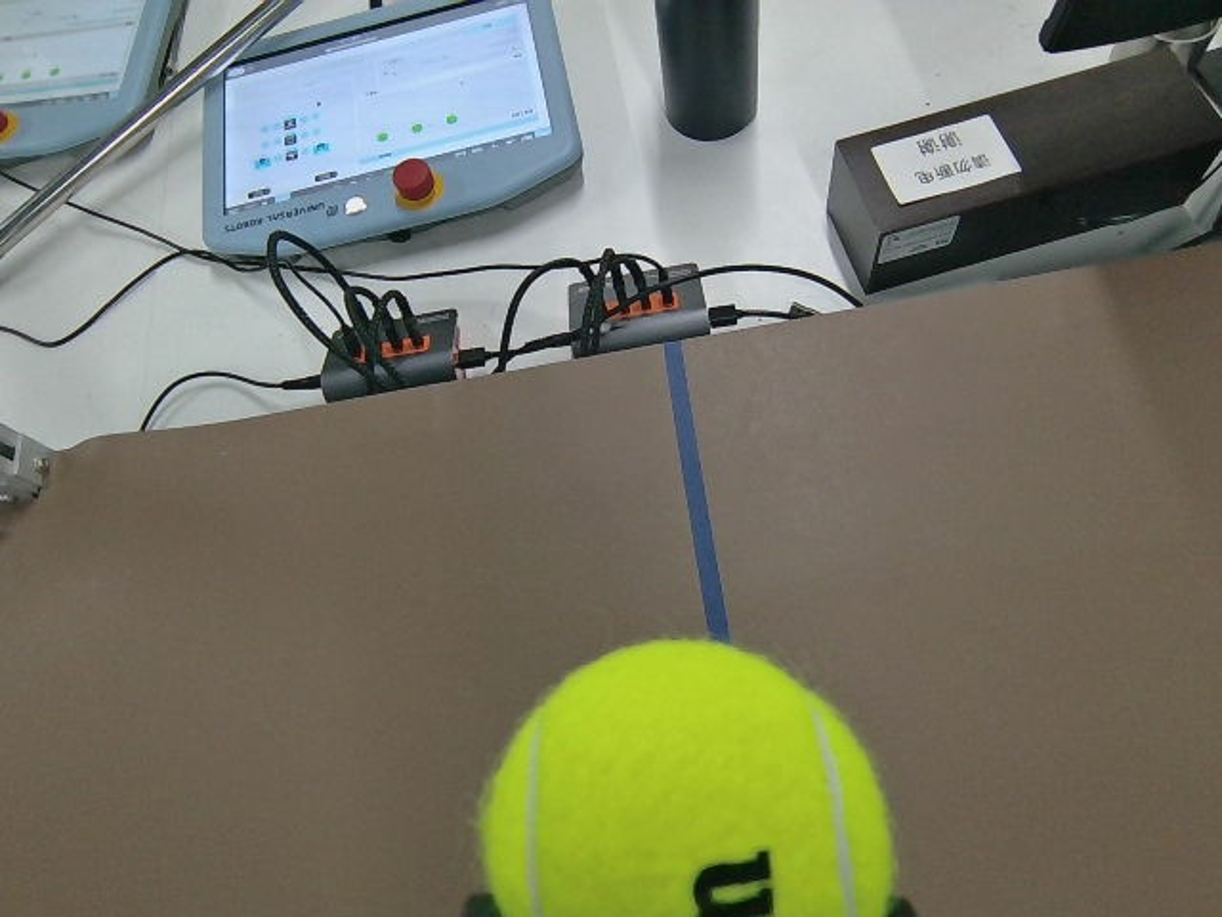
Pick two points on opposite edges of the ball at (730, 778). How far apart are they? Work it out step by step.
Physical size ≈ 6.5 cm
Endpoints: (491, 778), (875, 778)
Apparent size = 875 − 491 = 384 px
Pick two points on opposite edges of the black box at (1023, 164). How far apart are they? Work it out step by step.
Physical size ≈ 10.0 cm
Endpoints: (1004, 95), (1046, 242)
Apparent size = √((1046 − 1004)² + (242 − 95)²) = 153 px
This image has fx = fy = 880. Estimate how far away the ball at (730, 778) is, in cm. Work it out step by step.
Depth = focal length × physical size / apparent size = 880 × 6.5 / 384 = 14.9 cm
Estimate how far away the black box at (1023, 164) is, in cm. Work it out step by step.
Depth = focal length × physical size / apparent size = 880 × 10.0 / 153 = 57.5 cm
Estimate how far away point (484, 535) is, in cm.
46.8
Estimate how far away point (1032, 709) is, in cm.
40.0
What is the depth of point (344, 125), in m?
0.700
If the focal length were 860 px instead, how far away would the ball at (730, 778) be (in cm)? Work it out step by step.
Depth = focal length × physical size / apparent size = 860 × 6.5 / 384 = 14.6 cm
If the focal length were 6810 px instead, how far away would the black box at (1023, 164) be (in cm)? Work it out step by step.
Depth = focal length × physical size / apparent size = 6810 × 10.0 / 153 = 445.1 cm
